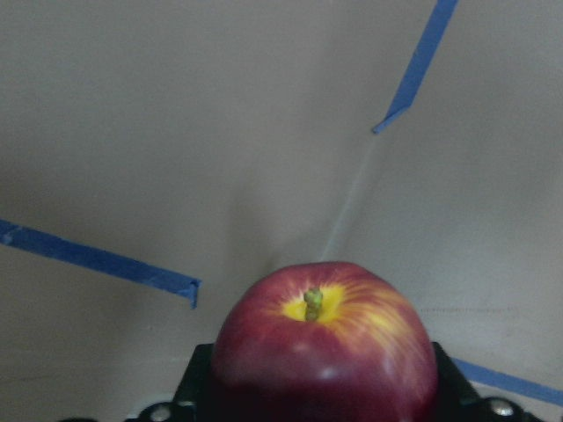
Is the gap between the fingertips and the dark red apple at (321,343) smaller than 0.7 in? no
